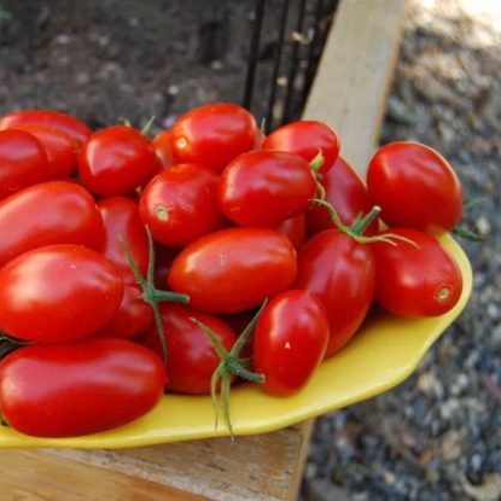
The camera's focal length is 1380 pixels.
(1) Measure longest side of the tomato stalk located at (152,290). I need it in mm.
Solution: 54 millimetres.
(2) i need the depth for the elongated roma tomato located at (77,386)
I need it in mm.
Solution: 525 millimetres.
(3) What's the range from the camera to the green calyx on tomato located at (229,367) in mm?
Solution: 537 millimetres.
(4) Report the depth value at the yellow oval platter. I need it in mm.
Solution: 543 millimetres.
